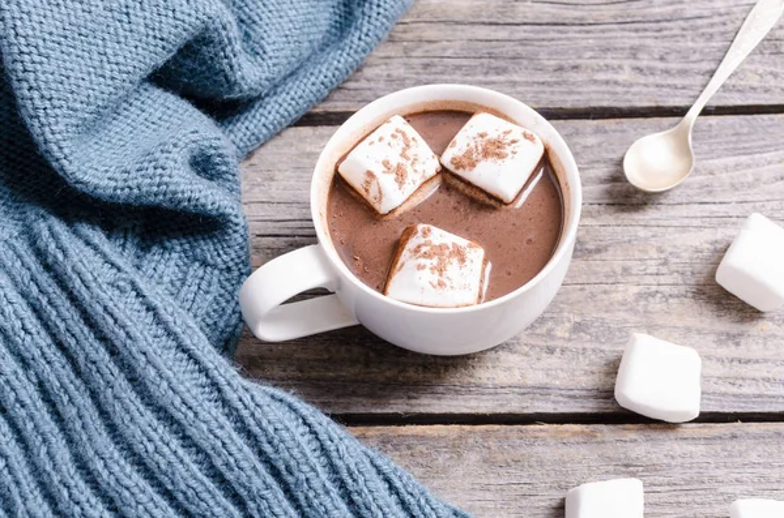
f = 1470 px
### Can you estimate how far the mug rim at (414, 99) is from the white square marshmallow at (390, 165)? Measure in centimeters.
3.5

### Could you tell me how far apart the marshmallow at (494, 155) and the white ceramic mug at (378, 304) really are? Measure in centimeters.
6.9

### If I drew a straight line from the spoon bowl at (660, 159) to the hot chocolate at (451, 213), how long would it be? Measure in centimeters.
10.0

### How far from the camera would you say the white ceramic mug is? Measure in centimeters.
50.6

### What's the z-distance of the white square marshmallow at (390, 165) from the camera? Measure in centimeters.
52.4

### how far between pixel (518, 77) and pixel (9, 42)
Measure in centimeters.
20.5

